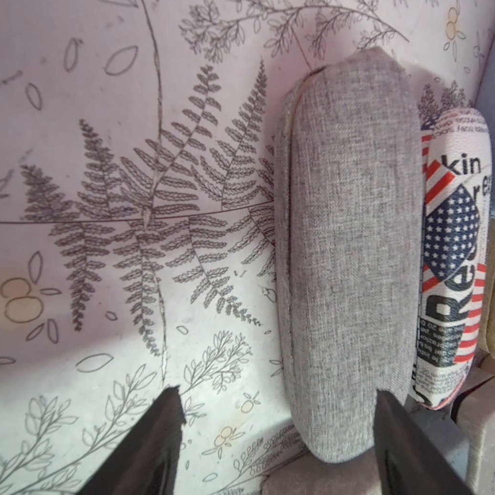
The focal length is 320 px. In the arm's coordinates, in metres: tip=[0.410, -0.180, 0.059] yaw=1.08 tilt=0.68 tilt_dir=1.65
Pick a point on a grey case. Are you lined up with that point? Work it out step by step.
Grey case: pixel (349, 246)
Where the gripper would land if lowered straight down: (224, 337)
Gap right in the image ≈ 0.038 m
Gap up in the image ≈ 0.037 m
Image right, in the arm's axes = (cos(yaw), sin(yaw)) = (cos(1.08), sin(1.08)) = (0.471, 0.882)
Image up, in the arm's axes = (-sin(yaw), cos(yaw)) = (-0.882, 0.471)
Move = gap right × image right + gap up × image up = 0.038 × (0.471, 0.882) + 0.037 × (-0.882, 0.471) = (-0.015, 0.051) m
Goal = tip + move = (0.410, -0.180) + (-0.015, 0.051) = (0.395, -0.129) m
Length of the move = √((-0.015)² + 0.051²) = 0.053 m
Lined up (within 0.02 m)? 0.053 ≥ 0.02, so no
